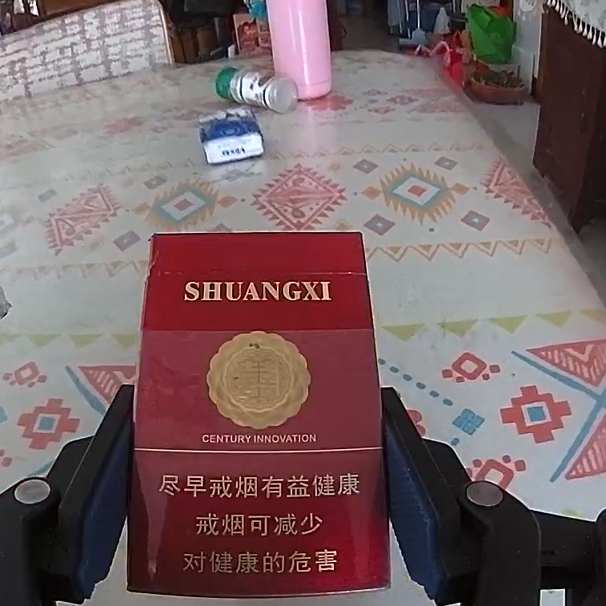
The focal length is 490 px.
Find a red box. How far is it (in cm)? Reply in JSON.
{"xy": [256, 491], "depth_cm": 9.3}
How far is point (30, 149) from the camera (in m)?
0.562
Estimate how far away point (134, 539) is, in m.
0.089
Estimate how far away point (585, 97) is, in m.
1.173
